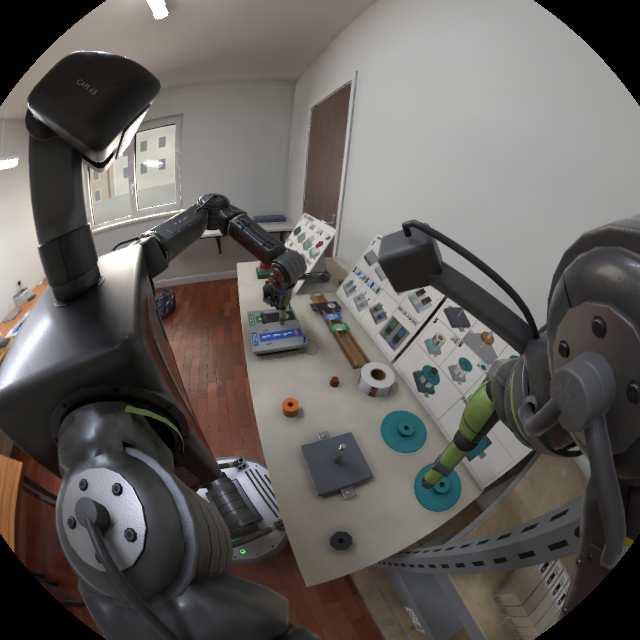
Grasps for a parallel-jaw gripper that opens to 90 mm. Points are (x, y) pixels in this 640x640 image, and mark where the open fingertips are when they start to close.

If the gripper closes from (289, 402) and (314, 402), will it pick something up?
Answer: No

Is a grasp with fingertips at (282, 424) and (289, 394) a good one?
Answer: Yes

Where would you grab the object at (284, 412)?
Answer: [[278, 409], [303, 409]]

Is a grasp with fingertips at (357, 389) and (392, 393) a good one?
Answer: Yes

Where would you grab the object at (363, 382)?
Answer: [[357, 375], [381, 398]]

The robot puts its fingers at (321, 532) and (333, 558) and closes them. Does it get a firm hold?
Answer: No

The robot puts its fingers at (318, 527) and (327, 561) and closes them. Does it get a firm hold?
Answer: No

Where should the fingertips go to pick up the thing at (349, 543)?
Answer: [[338, 527], [341, 555]]

